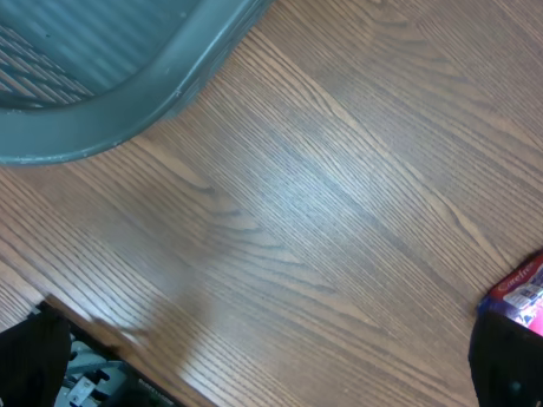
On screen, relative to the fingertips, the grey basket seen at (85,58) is higher.
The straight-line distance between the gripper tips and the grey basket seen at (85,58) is 38.8 cm.
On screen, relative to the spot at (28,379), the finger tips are higher.
